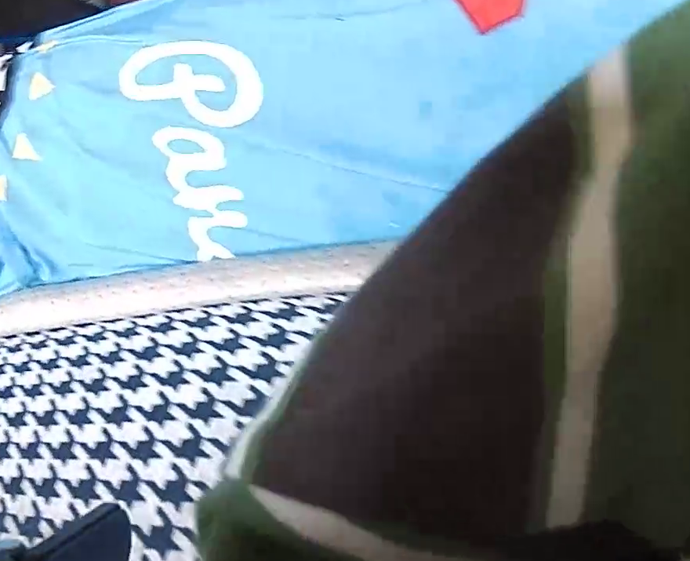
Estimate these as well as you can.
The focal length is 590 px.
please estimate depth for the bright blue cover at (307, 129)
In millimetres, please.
about 313 mm

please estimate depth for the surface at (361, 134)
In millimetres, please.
about 309 mm

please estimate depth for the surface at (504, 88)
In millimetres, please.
about 289 mm

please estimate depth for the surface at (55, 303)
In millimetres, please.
about 347 mm

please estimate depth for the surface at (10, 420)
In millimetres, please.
about 282 mm

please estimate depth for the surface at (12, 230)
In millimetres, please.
about 357 mm

